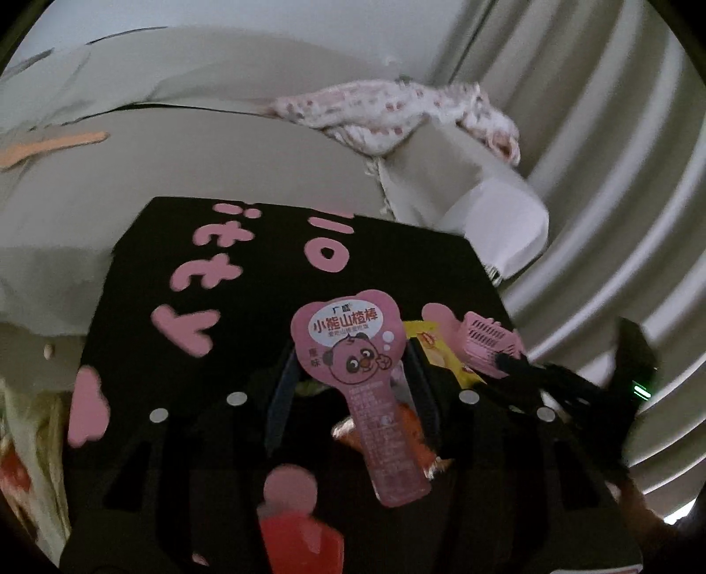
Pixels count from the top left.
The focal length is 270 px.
How much further from the lens than pixel (157, 291) is pixel (485, 230)? In millimetres, please. Just the number.
Answer:
281
Please identify which of pixel (325, 278) and pixel (472, 65) is nearest the camera.
Answer:
pixel (325, 278)
How much distance separates the camera from pixel (256, 140)? In millimetres, please. Just the number.
Answer:
553
